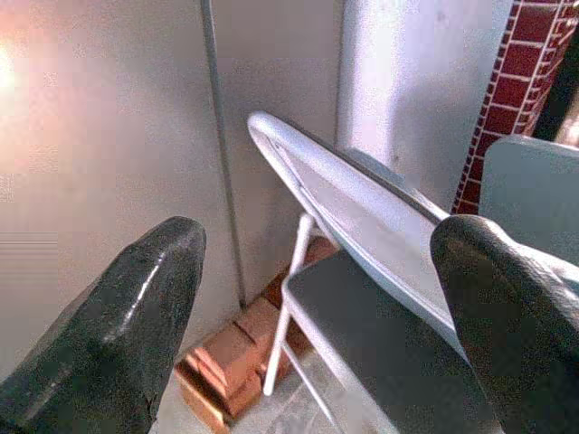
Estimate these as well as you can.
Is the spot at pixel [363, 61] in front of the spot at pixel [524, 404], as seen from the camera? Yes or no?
no
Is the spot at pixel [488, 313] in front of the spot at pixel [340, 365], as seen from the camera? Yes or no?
yes
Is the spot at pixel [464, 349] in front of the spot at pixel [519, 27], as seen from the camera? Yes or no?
yes
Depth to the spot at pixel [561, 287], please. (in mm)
65 millimeters
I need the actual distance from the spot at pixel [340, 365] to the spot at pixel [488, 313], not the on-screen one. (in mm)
479 millimeters
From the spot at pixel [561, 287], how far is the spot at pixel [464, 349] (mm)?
30 millimeters
